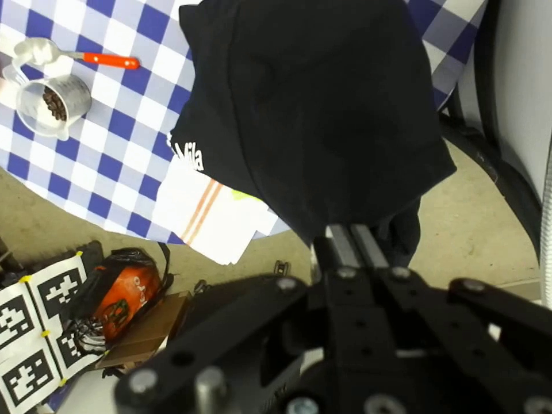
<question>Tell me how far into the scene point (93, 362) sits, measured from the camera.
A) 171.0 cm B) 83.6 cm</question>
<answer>A)</answer>
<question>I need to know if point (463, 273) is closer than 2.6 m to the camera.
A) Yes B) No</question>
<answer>A)</answer>
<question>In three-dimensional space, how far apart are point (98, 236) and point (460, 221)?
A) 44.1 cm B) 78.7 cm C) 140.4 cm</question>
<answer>C)</answer>
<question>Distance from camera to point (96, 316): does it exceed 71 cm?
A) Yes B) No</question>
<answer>A)</answer>
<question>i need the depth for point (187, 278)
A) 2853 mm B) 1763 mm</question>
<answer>B)</answer>
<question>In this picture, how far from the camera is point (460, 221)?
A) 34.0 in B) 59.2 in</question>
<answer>B)</answer>
